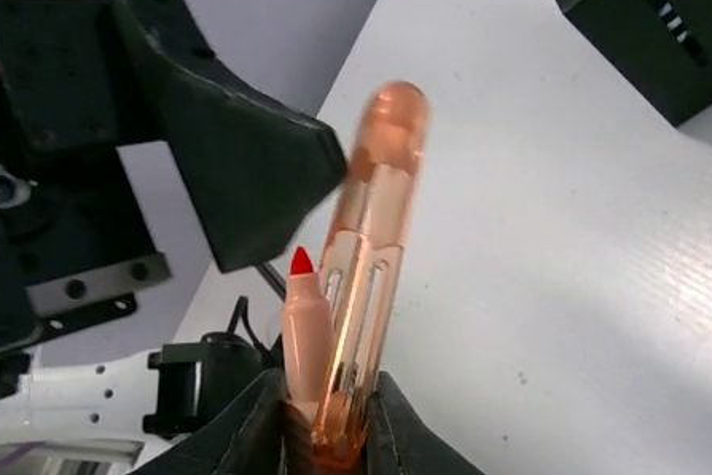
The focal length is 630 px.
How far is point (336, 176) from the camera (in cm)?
13.8
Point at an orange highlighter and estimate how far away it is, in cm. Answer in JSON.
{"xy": [370, 227], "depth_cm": 12.8}
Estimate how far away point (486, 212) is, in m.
0.462
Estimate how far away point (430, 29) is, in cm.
56.5
